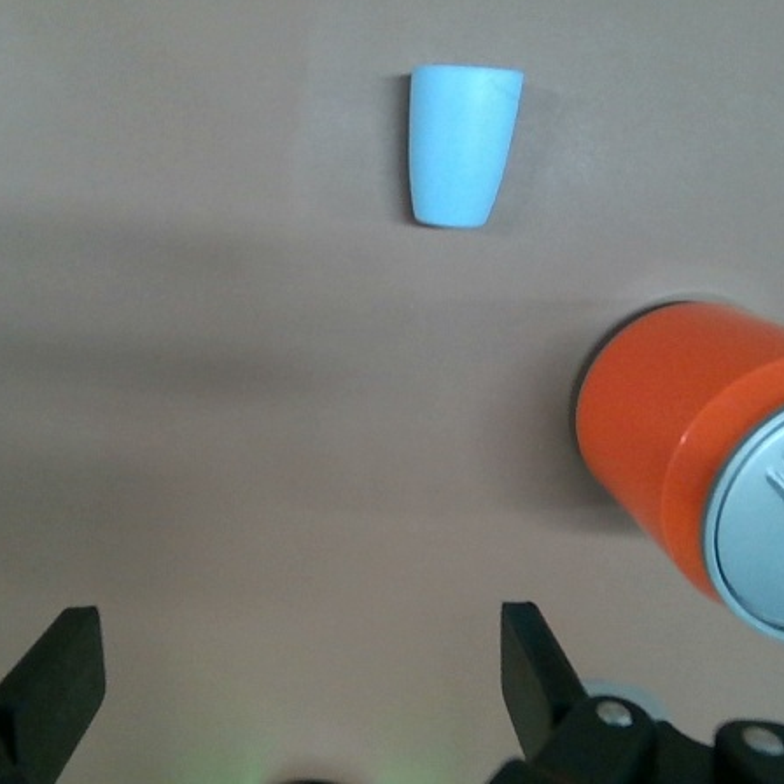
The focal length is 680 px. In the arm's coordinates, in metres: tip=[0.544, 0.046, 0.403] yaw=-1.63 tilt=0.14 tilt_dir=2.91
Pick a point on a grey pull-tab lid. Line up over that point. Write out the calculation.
Grey pull-tab lid: at (737, 478)
Where the gripper would land: (340, 314)
Gap right in the picture ≈ 0.224 m
Gap up in the picture ≈ -0.059 m
Picture right, in the arm's axes = (cos(yaw), sin(yaw)) = (cos(-1.63), sin(-1.63)) = (-0.059, -0.998)
Picture up, in the arm's axes = (-sin(yaw), cos(yaw)) = (0.998, -0.059)
Move = gap right × picture right + gap up × picture up = 0.224 × (-0.059, -0.998) + (-0.059) × (0.998, -0.059) = (-0.072, -0.220) m
Target = tip + move = (0.544, 0.046) + (-0.072, -0.220) = (0.472, -0.174) m
Distance to move = √((-0.072)² + (-0.220)²) = 0.231 m
Already lined up (within 0.02 m)? 0.231 ≥ 0.02, so no
